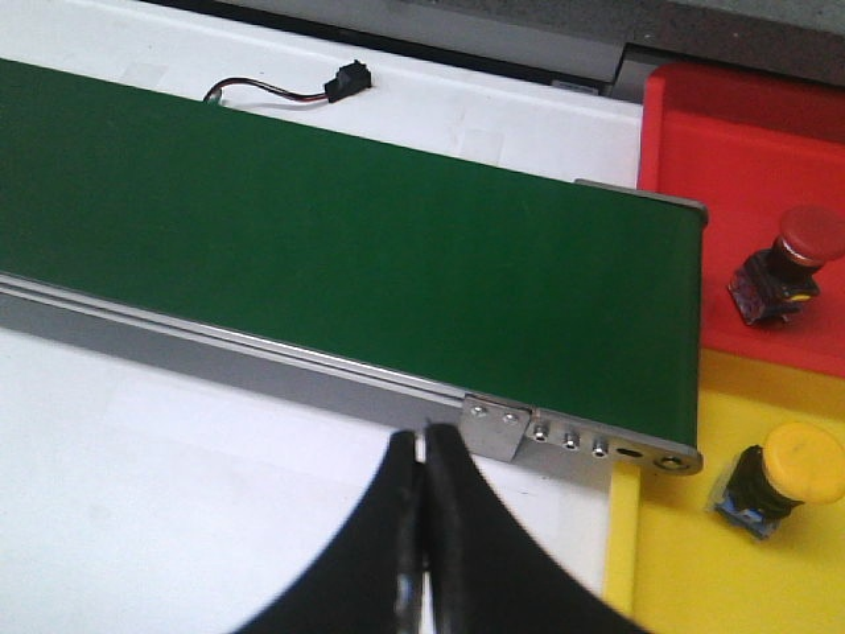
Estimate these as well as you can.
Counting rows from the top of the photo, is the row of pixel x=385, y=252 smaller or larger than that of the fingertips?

smaller

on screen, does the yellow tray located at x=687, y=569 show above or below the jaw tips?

below

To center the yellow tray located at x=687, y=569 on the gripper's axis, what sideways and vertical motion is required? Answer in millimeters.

134 millimeters to the right and 177 millimeters down

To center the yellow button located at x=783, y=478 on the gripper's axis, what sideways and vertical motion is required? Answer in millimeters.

158 millimeters to the right and 105 millimeters down

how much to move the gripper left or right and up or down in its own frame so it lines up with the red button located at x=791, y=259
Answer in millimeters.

205 millimeters to the right and 37 millimeters down

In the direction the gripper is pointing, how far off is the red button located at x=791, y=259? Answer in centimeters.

around 25.8 centimeters

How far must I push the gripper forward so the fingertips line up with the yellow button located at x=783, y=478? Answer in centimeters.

around 14.9 centimeters

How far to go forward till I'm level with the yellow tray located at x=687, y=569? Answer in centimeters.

around 17.1 centimeters

